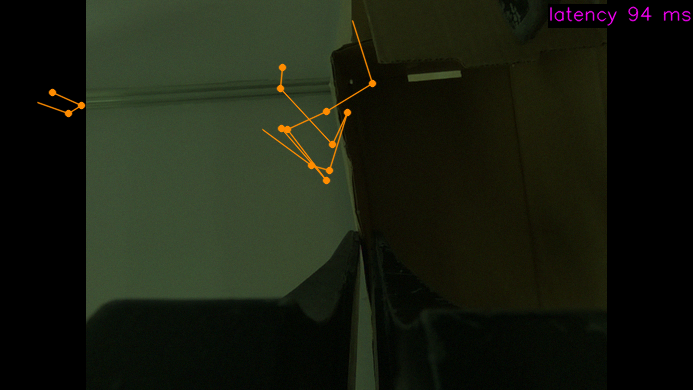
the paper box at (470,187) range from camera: 7.5in
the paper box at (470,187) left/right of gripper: right
